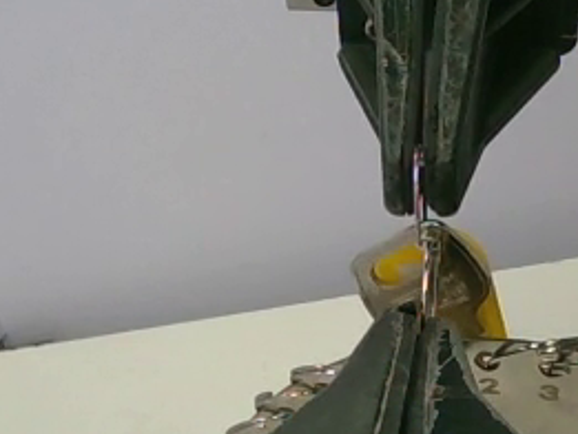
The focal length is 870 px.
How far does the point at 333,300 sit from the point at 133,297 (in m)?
0.238

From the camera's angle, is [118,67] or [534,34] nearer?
[534,34]

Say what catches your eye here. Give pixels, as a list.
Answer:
- yellow key (399,266)

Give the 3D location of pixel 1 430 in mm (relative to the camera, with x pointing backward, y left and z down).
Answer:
(-789, 240, 182)

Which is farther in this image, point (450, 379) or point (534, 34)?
point (534, 34)

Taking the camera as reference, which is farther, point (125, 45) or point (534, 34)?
point (125, 45)

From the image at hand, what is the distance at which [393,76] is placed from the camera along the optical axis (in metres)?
0.164

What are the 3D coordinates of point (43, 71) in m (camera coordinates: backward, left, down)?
(-0.831, 0.215, -0.130)

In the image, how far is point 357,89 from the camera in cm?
20.6

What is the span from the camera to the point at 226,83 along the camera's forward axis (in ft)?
2.564

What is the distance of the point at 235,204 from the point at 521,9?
0.646 meters

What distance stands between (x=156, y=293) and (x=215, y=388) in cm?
21.5

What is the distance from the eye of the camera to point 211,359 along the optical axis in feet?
2.520

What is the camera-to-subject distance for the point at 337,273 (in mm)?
840

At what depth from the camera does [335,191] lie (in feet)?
2.623

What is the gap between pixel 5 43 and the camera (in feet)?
2.720

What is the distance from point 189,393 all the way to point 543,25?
1.894 feet

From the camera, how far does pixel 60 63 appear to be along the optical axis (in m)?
0.822
